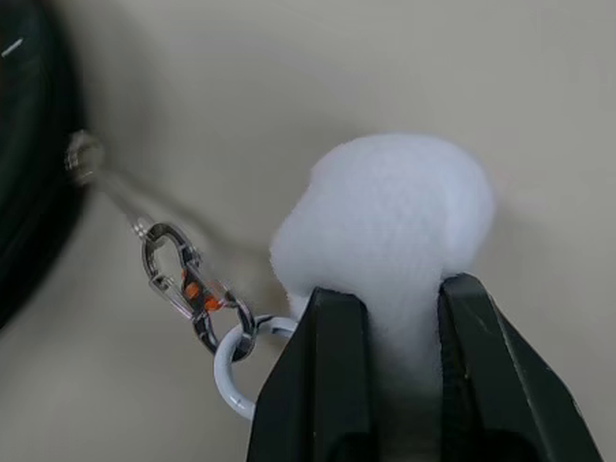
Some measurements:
1. camera-to-point at (143, 166) minus camera-to-point at (479, 301)?
[1] 4 cm [2] 7 cm [3] 2 cm [4] 12 cm
2
2. camera-to-point at (57, 270) minus camera-to-point at (372, 266)?
[1] 7 cm [2] 3 cm [3] 5 cm
3
3. From the viewpoint of this shot, is the point at (457, 364) under 12 cm away?
[1] No [2] Yes
2
4. Can you tell how far the point at (331, 363) is from the camera?
[1] 4 cm [2] 7 cm [3] 11 cm
2
5. Estimate how far from the lens the point at (345, 195) is.
[1] 17 cm [2] 8 cm [3] 65 cm [4] 33 cm
2
